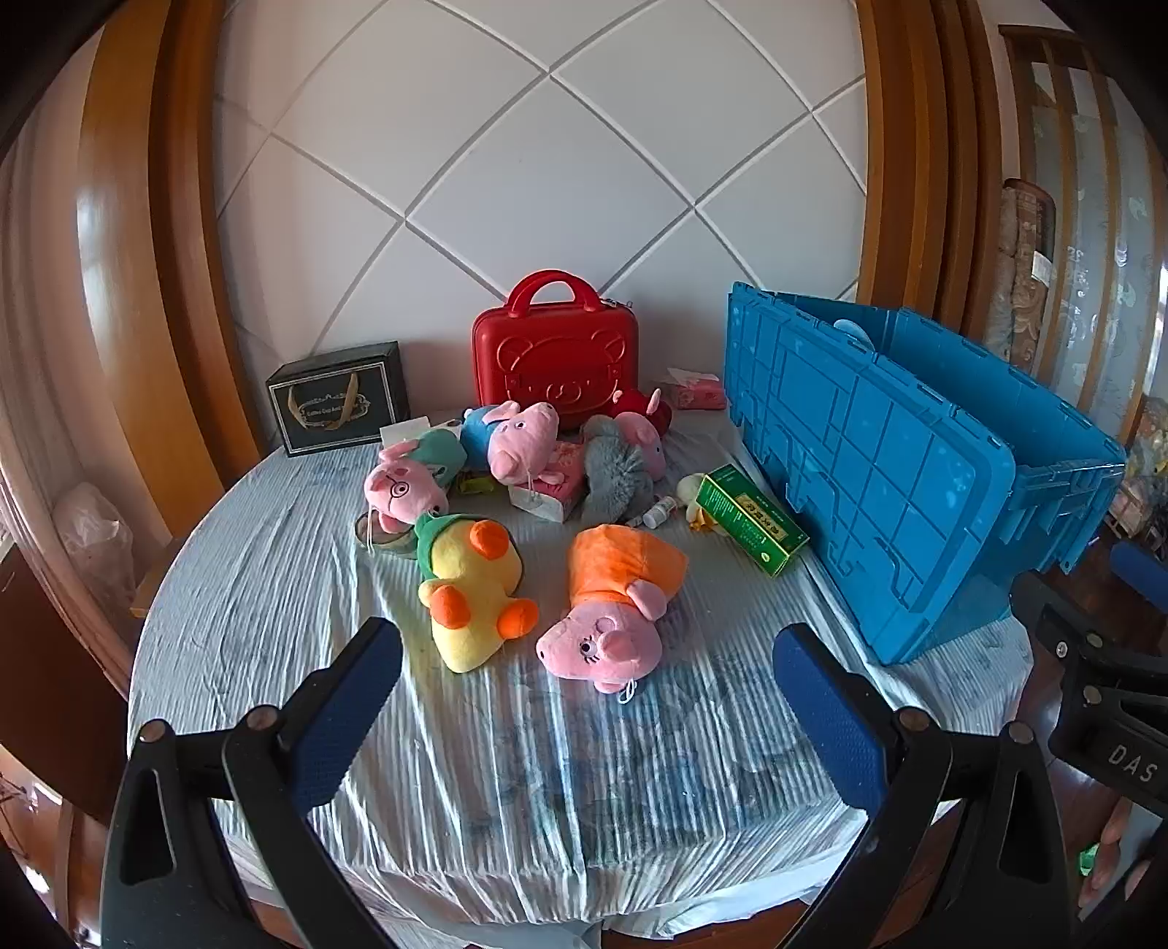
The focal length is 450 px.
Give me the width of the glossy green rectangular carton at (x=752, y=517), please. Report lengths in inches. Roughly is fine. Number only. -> 3
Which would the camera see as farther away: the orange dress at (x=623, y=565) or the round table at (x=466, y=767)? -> orange dress
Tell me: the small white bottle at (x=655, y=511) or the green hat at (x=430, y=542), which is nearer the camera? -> green hat
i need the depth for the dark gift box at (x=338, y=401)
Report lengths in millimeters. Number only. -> 755
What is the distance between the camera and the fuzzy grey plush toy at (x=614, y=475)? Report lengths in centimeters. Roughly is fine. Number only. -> 63
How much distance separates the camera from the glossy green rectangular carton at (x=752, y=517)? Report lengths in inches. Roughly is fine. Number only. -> 21
